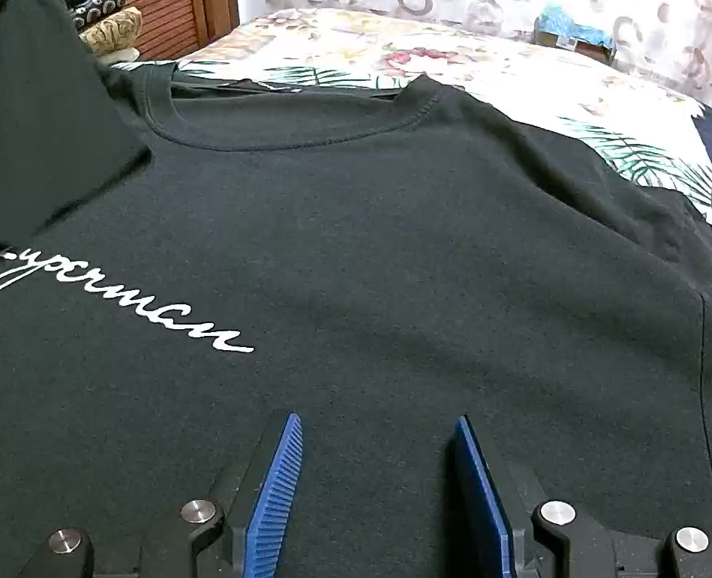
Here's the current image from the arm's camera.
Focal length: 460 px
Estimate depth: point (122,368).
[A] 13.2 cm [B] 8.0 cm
[A]

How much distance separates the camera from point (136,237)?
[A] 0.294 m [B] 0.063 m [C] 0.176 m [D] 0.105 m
[C]

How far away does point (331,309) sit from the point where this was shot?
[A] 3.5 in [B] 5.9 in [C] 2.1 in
[B]

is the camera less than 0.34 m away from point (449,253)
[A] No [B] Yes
[B]

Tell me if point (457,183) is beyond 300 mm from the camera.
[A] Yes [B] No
[B]

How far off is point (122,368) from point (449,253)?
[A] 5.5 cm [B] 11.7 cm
[B]

